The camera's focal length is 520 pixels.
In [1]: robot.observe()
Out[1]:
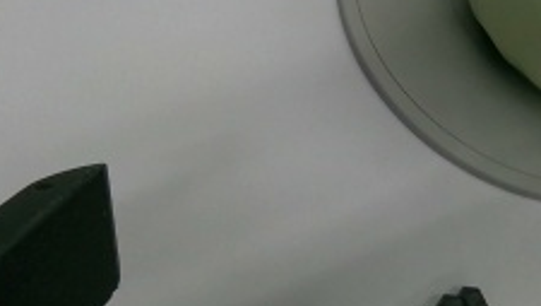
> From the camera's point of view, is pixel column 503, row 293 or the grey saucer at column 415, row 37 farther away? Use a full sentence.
Between the grey saucer at column 415, row 37 and pixel column 503, row 293, the one lying at greater depth is the grey saucer at column 415, row 37.
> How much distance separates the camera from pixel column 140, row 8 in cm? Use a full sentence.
Along the camera's viewing axis, pixel column 140, row 8 is 17.8 cm out.
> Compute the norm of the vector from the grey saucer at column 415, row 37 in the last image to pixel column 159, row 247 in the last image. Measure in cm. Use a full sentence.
The real-world distance between the grey saucer at column 415, row 37 in the last image and pixel column 159, row 247 in the last image is approximately 10.6 cm.
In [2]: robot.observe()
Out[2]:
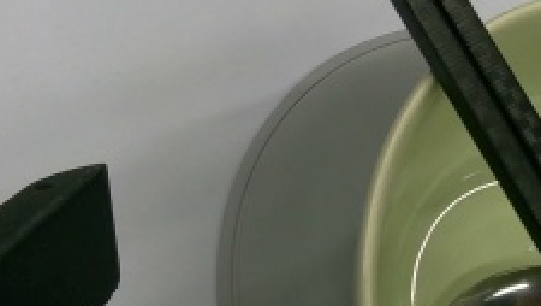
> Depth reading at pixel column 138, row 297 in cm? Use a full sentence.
Looking through the camera, pixel column 138, row 297 is about 14.6 cm away.
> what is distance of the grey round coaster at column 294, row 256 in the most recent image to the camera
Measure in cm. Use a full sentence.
From where the picture was taken, the grey round coaster at column 294, row 256 in the most recent image is about 14.7 cm away.
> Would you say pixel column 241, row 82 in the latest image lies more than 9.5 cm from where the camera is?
Yes
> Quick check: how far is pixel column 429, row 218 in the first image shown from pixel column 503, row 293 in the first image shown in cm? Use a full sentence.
Between pixel column 429, row 218 in the first image shown and pixel column 503, row 293 in the first image shown, the distance is 3.1 cm.
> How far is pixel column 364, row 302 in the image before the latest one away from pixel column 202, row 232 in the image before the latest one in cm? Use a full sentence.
The direct distance between pixel column 364, row 302 in the image before the latest one and pixel column 202, row 232 in the image before the latest one works out to 5.0 cm.
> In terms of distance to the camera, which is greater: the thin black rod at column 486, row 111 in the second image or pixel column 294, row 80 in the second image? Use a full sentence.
Looking at the thin black rod at column 486, row 111 in the second image and pixel column 294, row 80 in the second image, the one further back is pixel column 294, row 80 in the second image.
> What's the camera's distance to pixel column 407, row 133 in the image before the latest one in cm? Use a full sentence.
The picture puts pixel column 407, row 133 in the image before the latest one at a depth of 16.6 cm.
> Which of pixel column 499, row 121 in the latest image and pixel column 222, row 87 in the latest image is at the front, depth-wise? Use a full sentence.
Of pixel column 499, row 121 in the latest image and pixel column 222, row 87 in the latest image, nearest the camera position is pixel column 499, row 121 in the latest image.
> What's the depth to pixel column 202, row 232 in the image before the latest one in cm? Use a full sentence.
Pixel column 202, row 232 in the image before the latest one is at a depth of 15.3 cm.
